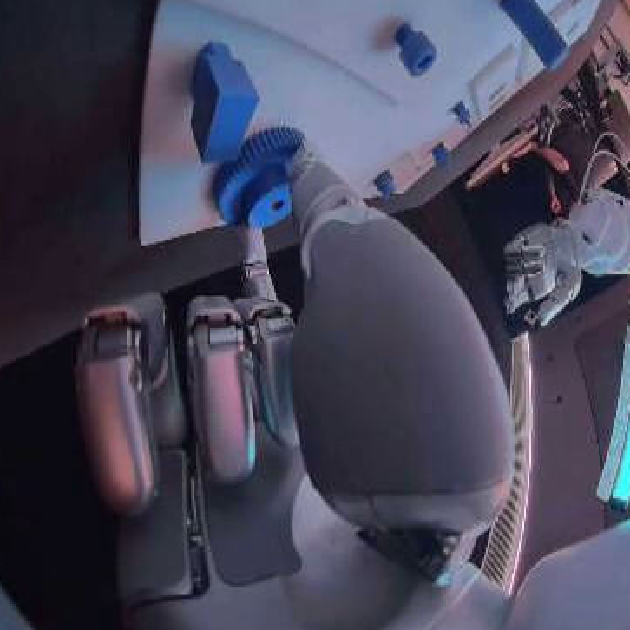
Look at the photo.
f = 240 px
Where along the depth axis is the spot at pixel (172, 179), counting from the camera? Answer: About 3.4 inches
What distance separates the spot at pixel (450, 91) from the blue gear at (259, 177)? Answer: About 6.7 inches
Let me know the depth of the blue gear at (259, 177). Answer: About 4.2 inches
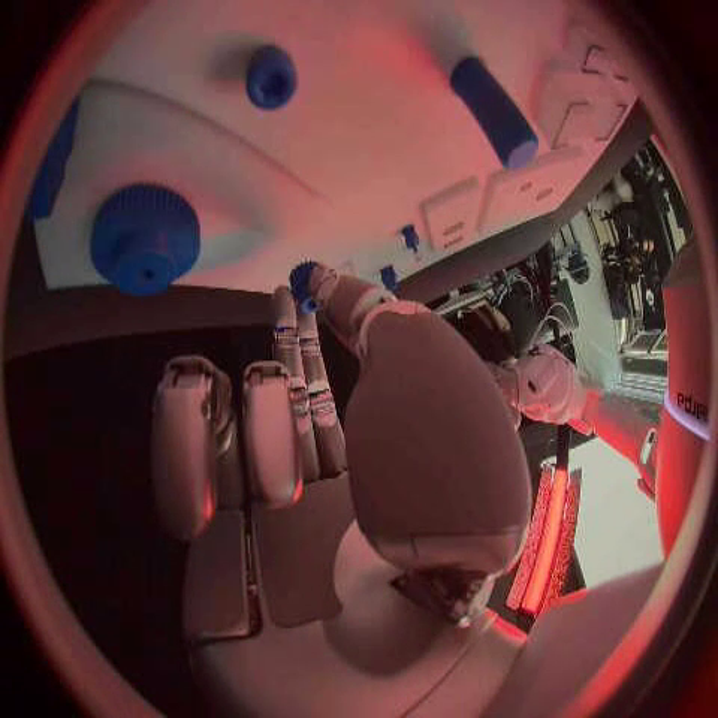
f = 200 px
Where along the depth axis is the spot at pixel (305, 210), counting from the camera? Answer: About 4.5 inches
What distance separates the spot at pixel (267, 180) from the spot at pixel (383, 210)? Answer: About 3.6 inches
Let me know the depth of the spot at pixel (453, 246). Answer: About 9.0 inches
